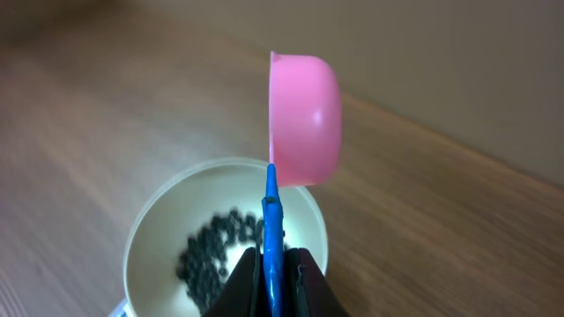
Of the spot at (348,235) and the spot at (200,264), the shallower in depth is the spot at (200,264).
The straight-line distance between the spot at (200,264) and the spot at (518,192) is 15.8 inches.
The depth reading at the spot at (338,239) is 13.4 inches.
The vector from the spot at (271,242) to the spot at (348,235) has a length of 11.1 inches.
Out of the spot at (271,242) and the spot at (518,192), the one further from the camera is the spot at (518,192).
